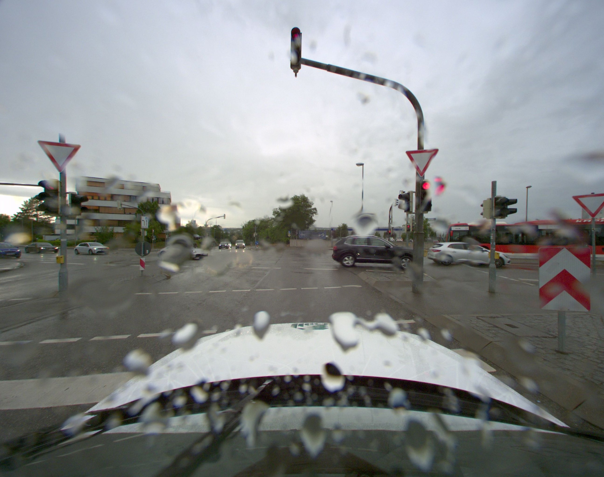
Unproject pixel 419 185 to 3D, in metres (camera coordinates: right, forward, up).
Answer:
(3.13, 6.26, 1.41)

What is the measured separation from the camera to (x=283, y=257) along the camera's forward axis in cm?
1950

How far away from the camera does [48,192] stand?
560 cm

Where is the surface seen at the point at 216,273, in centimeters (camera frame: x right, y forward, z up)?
(-424, 1070, -168)

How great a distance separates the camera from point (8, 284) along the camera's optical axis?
8.73 meters

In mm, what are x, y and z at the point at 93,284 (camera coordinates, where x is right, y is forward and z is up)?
(-7137, 7580, -1561)

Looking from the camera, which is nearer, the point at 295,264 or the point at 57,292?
the point at 57,292

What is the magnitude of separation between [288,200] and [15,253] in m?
41.5

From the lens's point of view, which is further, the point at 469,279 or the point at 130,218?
the point at 130,218

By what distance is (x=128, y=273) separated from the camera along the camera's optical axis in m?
8.60

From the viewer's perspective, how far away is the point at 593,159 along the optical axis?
2527 millimetres

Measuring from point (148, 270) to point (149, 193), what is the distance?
63.3m

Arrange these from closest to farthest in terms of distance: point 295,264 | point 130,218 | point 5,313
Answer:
point 5,313, point 295,264, point 130,218

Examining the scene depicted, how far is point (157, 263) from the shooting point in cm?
906

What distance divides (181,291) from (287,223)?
45.7 metres

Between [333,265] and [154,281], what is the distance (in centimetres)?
831

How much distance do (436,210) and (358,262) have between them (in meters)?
6.23

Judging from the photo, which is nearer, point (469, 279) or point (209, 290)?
point (209, 290)

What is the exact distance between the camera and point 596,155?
2.60 m

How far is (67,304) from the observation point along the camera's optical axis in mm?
5513

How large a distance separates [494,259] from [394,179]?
13.2ft

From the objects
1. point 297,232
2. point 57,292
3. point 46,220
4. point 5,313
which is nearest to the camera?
point 5,313

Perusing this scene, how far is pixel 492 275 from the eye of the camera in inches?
118
